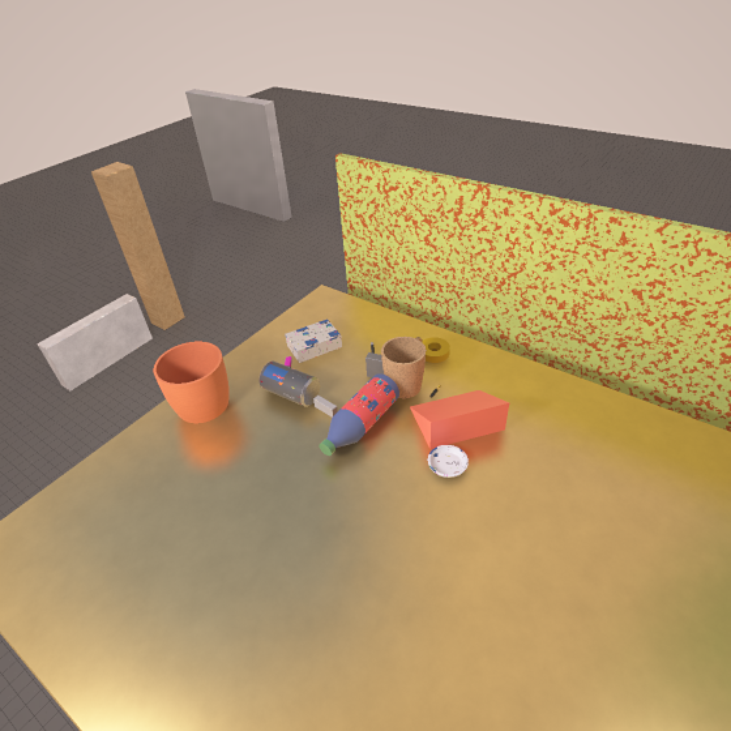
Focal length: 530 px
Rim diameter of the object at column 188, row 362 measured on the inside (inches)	5
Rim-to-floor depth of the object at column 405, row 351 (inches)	4
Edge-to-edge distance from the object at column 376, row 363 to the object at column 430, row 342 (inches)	4
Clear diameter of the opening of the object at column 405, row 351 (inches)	3
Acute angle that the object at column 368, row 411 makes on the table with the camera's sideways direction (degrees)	54
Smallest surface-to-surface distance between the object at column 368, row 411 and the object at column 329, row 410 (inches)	1
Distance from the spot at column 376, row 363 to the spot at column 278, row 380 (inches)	8
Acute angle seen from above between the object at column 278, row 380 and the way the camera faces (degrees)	55
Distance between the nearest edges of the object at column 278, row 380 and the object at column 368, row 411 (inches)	3
